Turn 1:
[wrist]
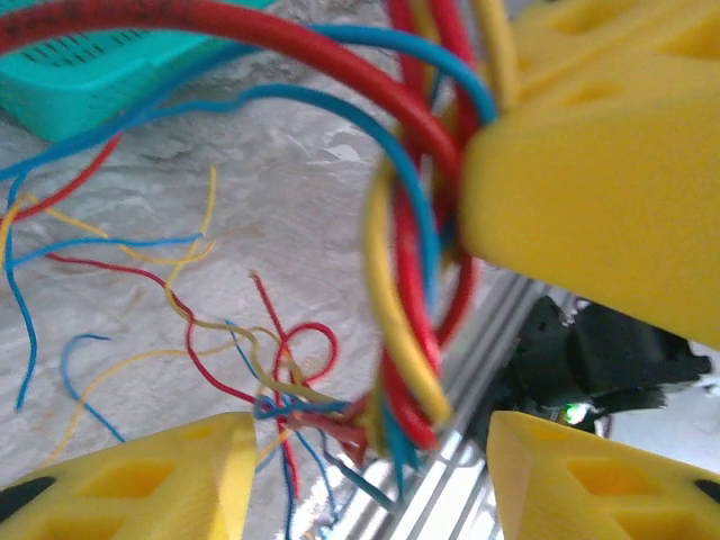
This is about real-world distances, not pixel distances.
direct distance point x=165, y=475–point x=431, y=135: 6.7cm
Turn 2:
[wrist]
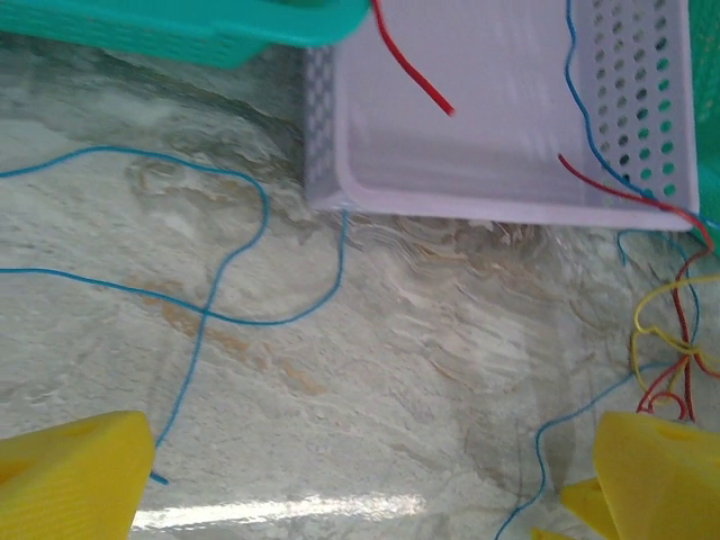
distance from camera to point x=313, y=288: 26.5cm
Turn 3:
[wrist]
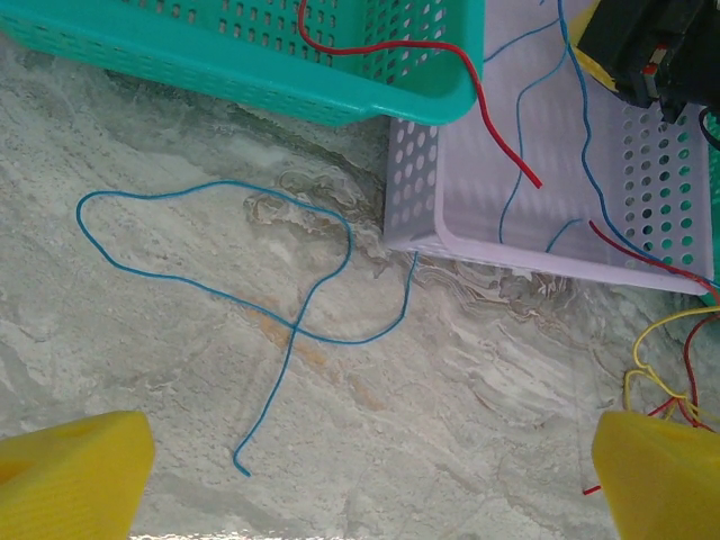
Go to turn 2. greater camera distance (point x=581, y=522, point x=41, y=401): point x=581, y=522
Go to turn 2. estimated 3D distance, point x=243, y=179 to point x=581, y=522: 35.6cm
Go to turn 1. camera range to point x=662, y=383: 30.2cm
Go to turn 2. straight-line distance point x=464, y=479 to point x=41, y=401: 25.4cm
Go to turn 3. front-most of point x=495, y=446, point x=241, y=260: point x=241, y=260
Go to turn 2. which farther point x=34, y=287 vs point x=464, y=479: point x=464, y=479
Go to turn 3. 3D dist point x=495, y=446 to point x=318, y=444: 14.2cm
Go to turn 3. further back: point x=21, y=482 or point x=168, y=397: point x=168, y=397
